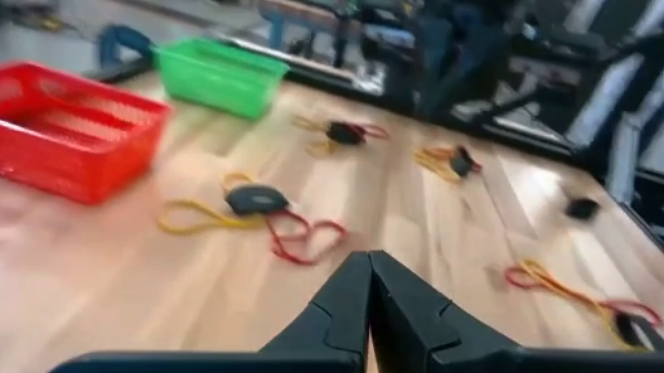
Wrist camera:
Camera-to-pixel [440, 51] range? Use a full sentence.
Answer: The depth of pixel [440, 51] is 11.9 inches.
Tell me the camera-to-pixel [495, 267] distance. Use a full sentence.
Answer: Pixel [495, 267] lies at roughly 15.1 inches from the camera.
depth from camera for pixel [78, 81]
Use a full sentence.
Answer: Pixel [78, 81] appears at a camera distance of 14.7 inches.
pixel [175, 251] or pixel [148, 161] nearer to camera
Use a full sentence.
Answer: Between pixel [175, 251] and pixel [148, 161], the one closer to the camera is pixel [175, 251].
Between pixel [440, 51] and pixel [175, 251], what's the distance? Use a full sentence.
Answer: The distance from pixel [440, 51] to pixel [175, 251] is 9.6 inches.
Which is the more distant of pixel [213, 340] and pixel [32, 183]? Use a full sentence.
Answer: Between pixel [213, 340] and pixel [32, 183], the object deeper in the scene is pixel [32, 183].
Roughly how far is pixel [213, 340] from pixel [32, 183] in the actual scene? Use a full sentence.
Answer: Taking depth into account, pixel [213, 340] and pixel [32, 183] are 7.9 inches apart.
